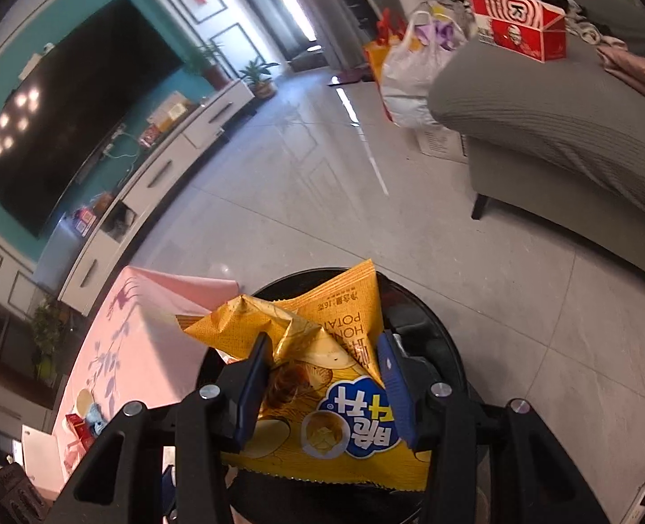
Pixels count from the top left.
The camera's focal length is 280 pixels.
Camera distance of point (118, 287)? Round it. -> 18 inches
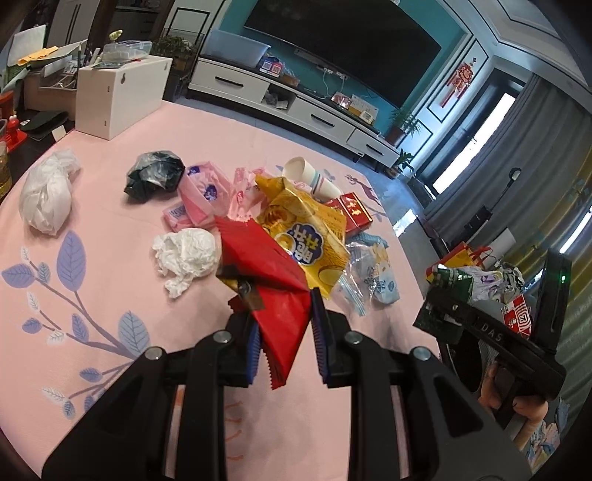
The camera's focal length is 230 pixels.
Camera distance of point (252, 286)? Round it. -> 4 inches
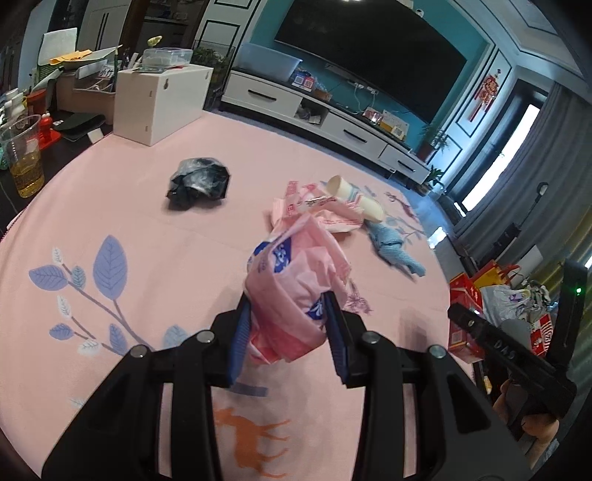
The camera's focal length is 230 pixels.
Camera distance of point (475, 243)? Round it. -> 72 inches
